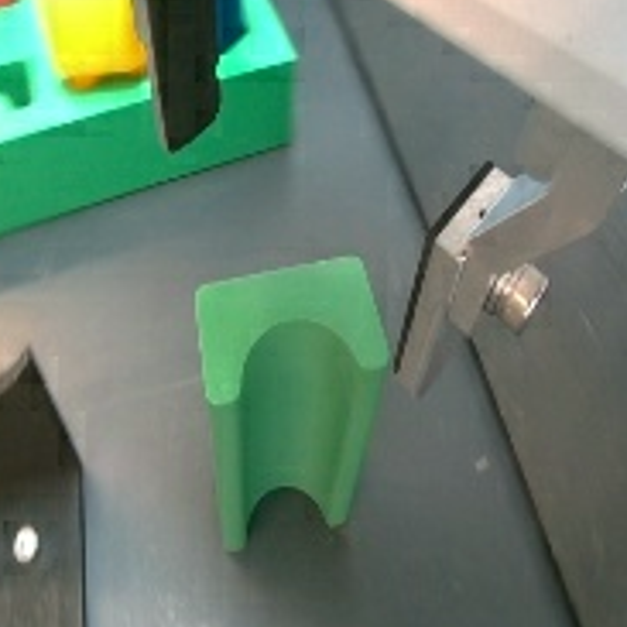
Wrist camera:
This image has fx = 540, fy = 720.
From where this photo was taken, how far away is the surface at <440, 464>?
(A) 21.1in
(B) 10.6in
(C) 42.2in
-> B
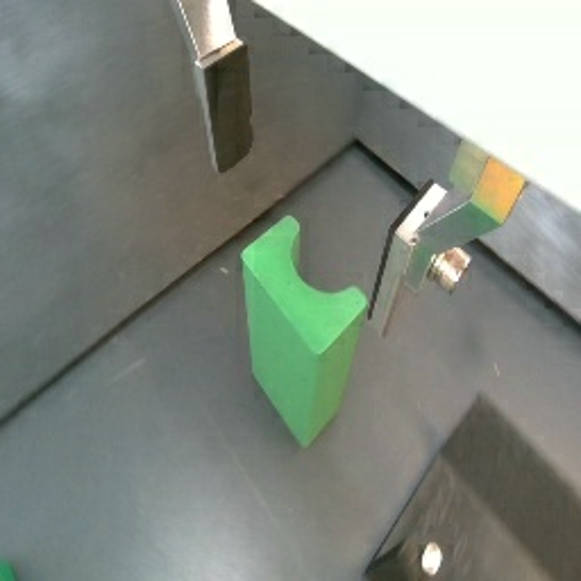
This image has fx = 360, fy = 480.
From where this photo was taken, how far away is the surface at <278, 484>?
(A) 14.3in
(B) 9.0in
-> B
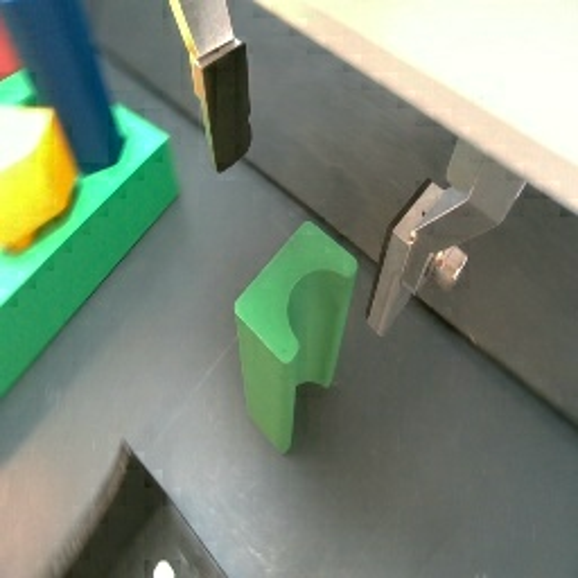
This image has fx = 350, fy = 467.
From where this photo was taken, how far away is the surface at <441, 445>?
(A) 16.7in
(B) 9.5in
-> B
